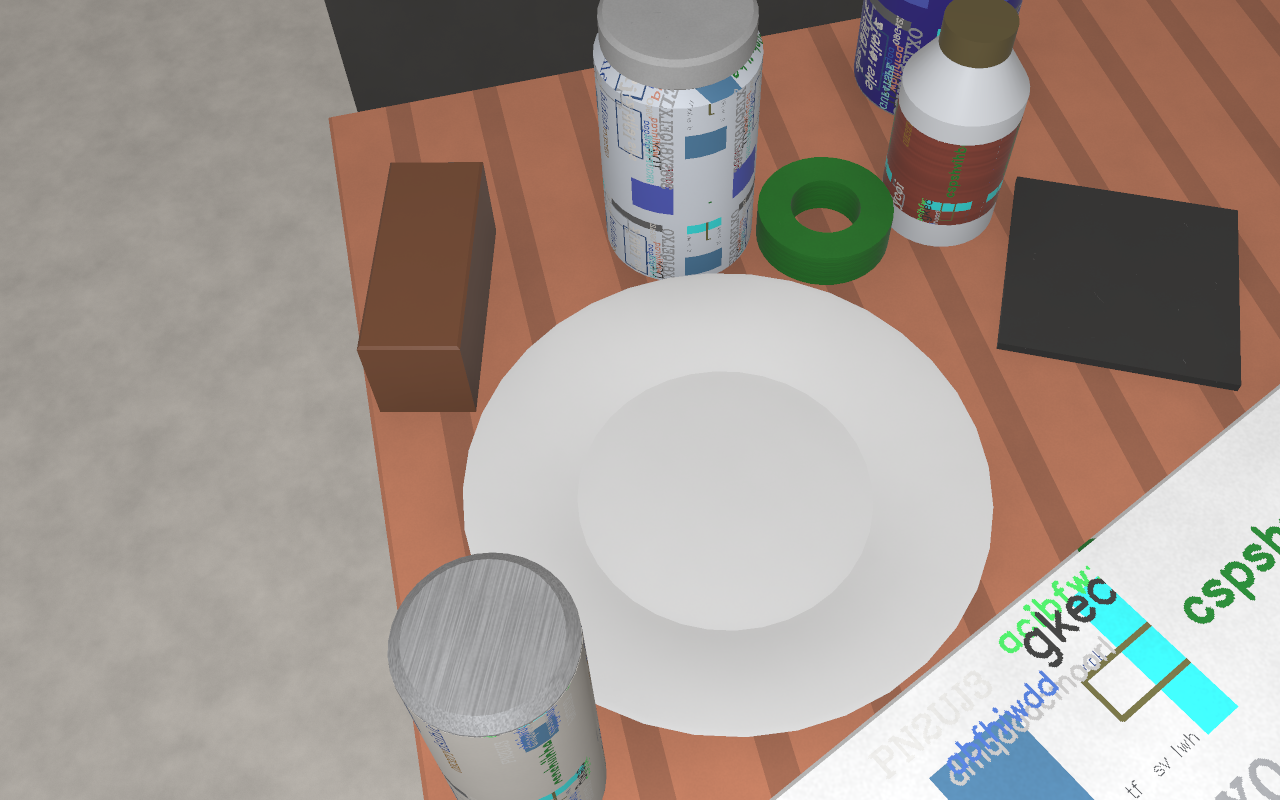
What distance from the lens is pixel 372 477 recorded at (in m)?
1.45

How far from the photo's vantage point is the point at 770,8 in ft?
3.31

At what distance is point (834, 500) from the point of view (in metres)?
0.50

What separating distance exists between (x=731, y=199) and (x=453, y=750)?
278 millimetres

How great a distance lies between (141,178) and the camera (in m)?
1.73

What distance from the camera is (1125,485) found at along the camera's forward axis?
502mm

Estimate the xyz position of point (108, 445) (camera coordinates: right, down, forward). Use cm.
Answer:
(-64.2, 5.5, 148.7)

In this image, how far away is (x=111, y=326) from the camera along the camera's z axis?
1.59 metres

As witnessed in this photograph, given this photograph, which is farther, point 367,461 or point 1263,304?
point 367,461

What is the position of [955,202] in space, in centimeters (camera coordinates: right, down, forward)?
(14.1, -8.8, 54.9)

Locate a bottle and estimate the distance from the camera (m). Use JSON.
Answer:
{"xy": [956, 125], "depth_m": 0.512}

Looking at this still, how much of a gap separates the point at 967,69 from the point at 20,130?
1673 millimetres

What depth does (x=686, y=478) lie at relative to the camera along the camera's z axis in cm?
50.6

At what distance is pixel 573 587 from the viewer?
474 mm

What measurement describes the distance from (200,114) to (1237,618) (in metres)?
1.80

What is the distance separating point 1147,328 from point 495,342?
287mm

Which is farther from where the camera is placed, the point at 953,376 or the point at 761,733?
the point at 953,376

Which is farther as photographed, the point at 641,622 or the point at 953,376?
the point at 953,376
